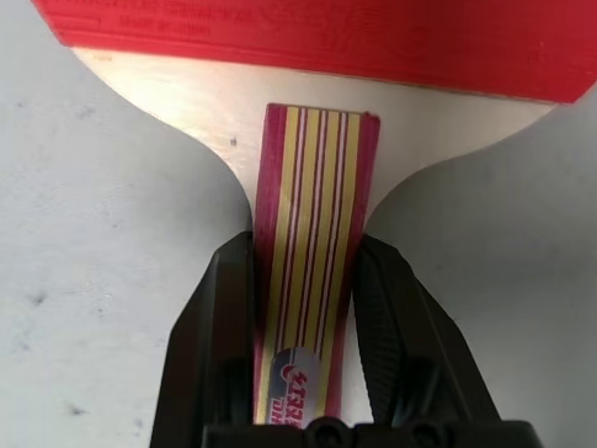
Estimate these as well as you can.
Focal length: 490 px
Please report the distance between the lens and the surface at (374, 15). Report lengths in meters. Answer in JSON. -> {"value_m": 0.114}
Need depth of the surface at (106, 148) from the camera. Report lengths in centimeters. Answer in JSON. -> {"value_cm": 13.5}
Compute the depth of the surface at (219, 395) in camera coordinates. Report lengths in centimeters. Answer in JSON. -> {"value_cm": 7.9}
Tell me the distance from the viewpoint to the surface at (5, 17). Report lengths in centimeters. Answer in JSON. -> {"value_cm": 12.3}
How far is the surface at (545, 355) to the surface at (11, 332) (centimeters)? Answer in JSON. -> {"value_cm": 17.4}
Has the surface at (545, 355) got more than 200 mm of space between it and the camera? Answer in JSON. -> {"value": false}
